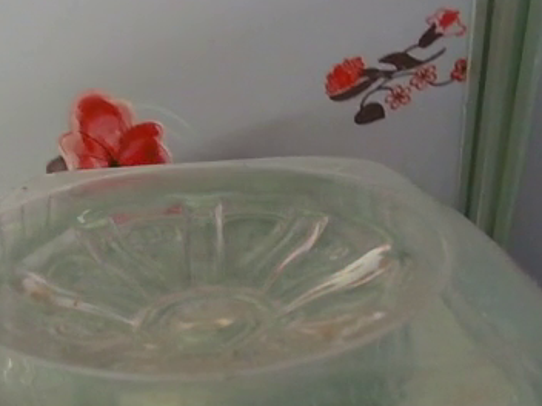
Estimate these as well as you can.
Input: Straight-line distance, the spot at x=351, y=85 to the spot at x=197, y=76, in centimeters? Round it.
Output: 11
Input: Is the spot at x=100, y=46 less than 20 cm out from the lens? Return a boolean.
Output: False
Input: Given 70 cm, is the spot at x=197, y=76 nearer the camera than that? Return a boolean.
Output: True
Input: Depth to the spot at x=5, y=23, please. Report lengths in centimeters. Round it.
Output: 33
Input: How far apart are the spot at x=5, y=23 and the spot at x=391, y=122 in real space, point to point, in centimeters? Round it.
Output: 28
